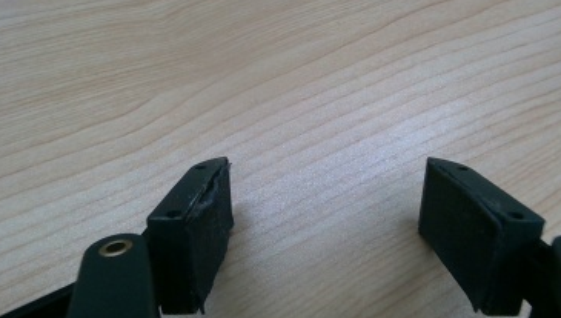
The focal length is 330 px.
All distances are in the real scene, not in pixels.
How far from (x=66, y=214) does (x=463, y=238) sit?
0.386 feet

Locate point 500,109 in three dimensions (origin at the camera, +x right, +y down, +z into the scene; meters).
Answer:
(0.087, -0.019, 0.127)

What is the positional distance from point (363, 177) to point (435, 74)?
0.060 metres

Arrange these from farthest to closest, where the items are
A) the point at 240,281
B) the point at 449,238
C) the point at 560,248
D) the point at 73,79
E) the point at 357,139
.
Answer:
the point at 73,79 → the point at 357,139 → the point at 240,281 → the point at 449,238 → the point at 560,248

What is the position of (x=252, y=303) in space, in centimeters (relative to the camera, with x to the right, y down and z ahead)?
(-0.8, 4.2, 9.6)

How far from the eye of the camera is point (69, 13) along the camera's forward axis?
167 mm

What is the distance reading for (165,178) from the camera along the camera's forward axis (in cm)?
11.8

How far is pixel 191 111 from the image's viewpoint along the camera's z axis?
0.436ft

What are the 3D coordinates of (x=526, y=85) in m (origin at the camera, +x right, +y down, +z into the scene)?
(0.102, -0.031, 0.133)

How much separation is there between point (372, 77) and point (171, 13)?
0.335 feet

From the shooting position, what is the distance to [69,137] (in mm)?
129

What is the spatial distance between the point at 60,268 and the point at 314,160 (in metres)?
0.087

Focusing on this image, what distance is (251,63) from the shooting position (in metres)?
0.145

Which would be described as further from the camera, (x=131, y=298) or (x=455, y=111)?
(x=455, y=111)

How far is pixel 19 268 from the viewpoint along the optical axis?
0.104 meters

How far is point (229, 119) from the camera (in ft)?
0.427

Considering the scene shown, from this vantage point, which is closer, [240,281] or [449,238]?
[449,238]

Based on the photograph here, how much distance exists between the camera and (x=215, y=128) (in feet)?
0.420

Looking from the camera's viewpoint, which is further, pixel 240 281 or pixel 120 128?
pixel 120 128

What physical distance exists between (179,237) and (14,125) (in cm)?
11.0

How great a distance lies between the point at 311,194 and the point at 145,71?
90 mm

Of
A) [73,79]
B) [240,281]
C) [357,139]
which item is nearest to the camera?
[240,281]

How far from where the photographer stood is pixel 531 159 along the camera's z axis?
11.6 cm
